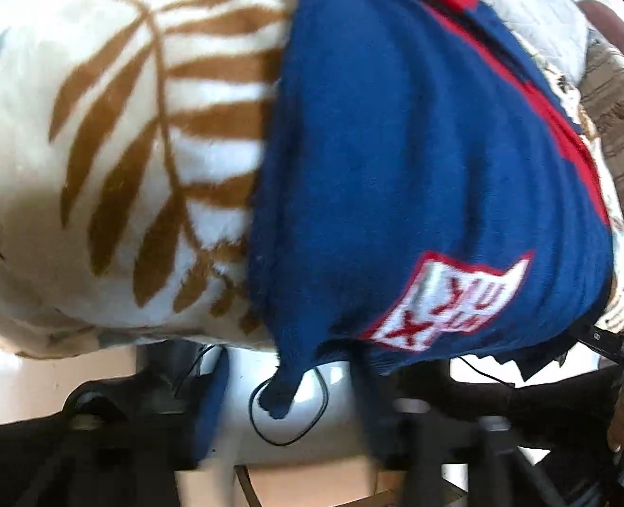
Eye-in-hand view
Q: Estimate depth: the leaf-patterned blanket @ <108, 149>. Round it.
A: 6 cm
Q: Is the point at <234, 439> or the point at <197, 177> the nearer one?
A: the point at <197, 177>
